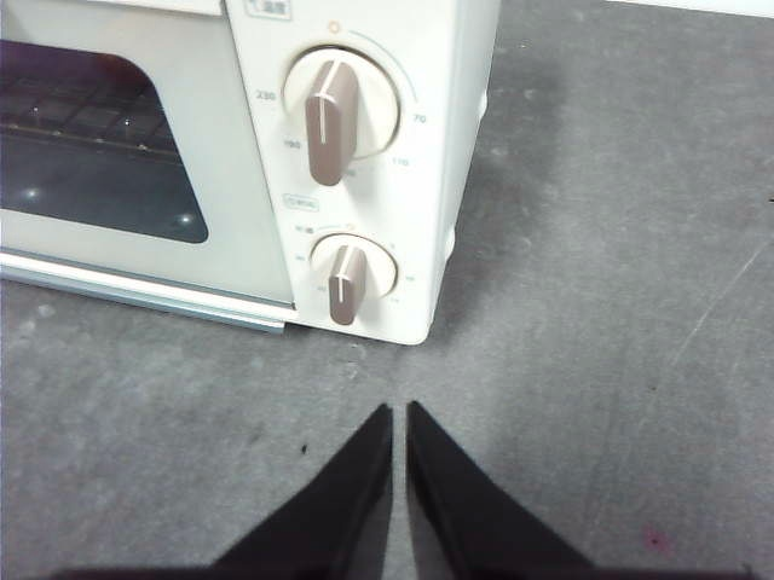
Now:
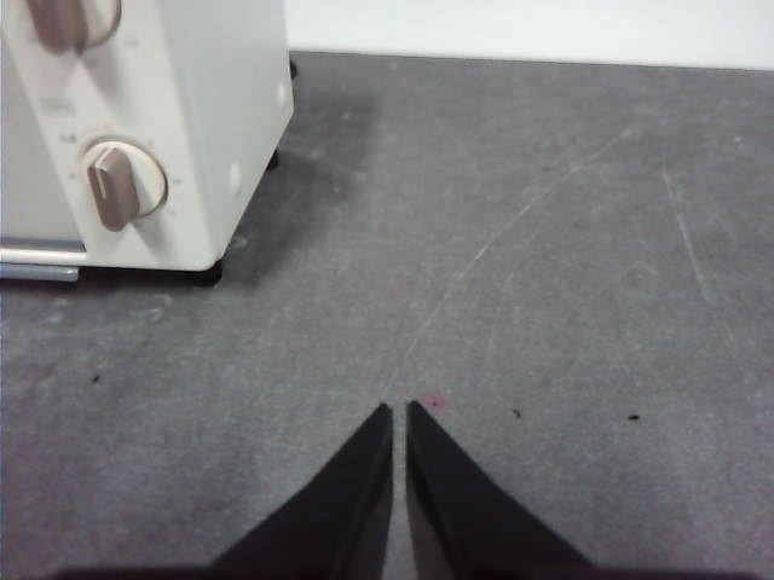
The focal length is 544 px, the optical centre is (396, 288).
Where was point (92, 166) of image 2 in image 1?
[335, 274]
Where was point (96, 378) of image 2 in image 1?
[304, 448]
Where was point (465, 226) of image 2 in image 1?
[677, 281]
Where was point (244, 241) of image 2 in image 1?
hidden
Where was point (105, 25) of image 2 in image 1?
[378, 143]
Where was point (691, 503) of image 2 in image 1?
out of view
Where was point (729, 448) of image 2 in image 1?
out of view
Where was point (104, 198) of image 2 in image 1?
[340, 301]
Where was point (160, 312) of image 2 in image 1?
[356, 368]
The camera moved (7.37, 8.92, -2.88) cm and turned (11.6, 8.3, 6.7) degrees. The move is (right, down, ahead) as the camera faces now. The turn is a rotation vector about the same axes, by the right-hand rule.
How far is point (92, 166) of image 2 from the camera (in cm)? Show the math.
Match in image 1: (335, 274)
Lens distortion: small
With the camera's turn undone = (335, 274) rotated by (-11.6, -8.3, -6.7) degrees = (257, 399)
Parallax in y = 399 − 166 = 233 px
Pixels from centre = 399 − 288 = 111 px
Depth = (focal length × move down − pixels from centre × move ahead) ÷ parallax = (544 × 8.92 − 111 × (-2.88)) ÷ 233 = (4852.48 − (-319.68)) ÷ 233 = 5172.16 ÷ 233 = 22.2 cm
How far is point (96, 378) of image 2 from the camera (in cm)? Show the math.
Match in image 1: (304, 448)
Lens distortion: small
With the camera's turn undone = (304, 448) rotated by (-11.6, -8.3, -6.7) degrees = (237, 602)
Parallax in y = 602 − 378 = 224 px
Pixels from centre = 602 − 288 = 314 px
Depth = (focal length × move down − pixels from centre × move ahead) ÷ parallax = (544 × 8.92 − 314 × (-2.88)) ÷ 224 = (4852.48 − (-904.32)) ÷ 224 = 5756.8 ÷ 224 = 25.7 cm
